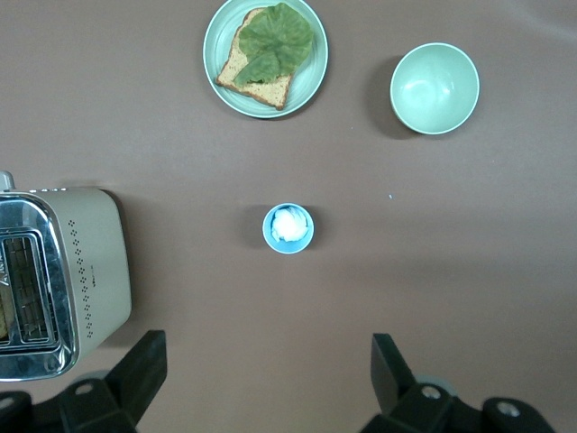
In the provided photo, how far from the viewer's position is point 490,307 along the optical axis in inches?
24.39

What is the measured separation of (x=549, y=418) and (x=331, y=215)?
555mm

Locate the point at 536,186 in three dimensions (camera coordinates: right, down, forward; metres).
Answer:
(0.421, -0.058, 0.594)

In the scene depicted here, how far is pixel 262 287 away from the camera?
2.039ft

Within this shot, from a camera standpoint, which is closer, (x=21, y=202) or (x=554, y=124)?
(x=21, y=202)

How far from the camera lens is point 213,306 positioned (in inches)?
24.67

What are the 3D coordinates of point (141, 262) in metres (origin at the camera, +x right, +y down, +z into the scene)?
(-0.265, 0.076, 0.619)

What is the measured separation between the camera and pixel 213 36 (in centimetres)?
55.3

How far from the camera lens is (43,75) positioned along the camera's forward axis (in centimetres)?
58.1

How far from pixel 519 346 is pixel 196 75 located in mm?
742

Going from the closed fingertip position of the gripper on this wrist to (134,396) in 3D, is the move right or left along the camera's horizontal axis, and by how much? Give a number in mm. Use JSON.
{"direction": "left", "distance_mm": 45}

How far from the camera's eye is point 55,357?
1.537ft

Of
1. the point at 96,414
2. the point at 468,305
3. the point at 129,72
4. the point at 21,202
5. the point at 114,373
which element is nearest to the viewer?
the point at 96,414

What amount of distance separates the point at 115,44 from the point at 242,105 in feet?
0.772

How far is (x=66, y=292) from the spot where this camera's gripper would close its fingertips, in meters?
0.407

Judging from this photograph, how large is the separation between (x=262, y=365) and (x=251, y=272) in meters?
0.176

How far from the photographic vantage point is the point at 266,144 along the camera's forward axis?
59.2 cm

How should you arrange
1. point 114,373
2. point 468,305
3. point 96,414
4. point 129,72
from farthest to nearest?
point 468,305
point 129,72
point 114,373
point 96,414

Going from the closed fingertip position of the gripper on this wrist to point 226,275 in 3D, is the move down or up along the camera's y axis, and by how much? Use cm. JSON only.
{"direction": "down", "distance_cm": 3.6}

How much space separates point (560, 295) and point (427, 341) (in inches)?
9.72

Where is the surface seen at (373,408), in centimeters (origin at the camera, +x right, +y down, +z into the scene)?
(15.3, 34.9, 64.5)

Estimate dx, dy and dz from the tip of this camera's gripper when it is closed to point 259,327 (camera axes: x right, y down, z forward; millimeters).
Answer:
(-48, 132, 466)

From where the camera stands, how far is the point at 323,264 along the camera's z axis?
616mm

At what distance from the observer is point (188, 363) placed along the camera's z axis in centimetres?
64.0

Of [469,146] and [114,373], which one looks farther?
[469,146]

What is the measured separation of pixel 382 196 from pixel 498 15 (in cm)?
34.3

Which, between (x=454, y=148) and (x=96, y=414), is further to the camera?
(x=454, y=148)
